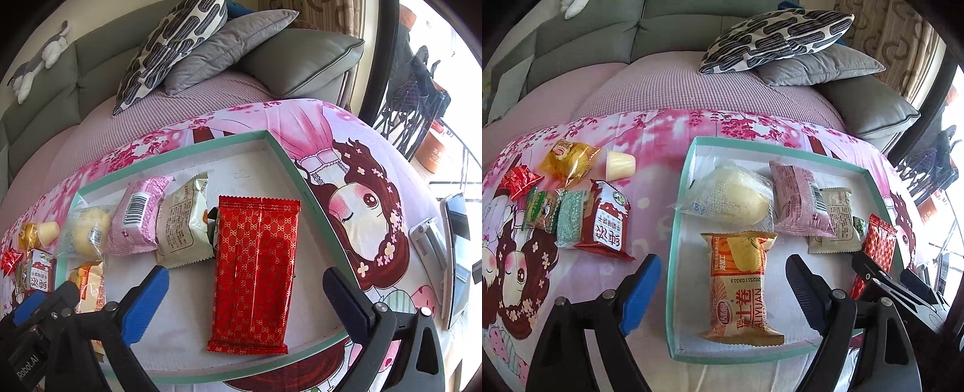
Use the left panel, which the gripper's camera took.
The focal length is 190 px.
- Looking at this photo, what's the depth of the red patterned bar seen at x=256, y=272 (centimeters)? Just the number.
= 12.2
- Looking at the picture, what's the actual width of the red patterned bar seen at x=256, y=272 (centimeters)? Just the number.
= 5.4
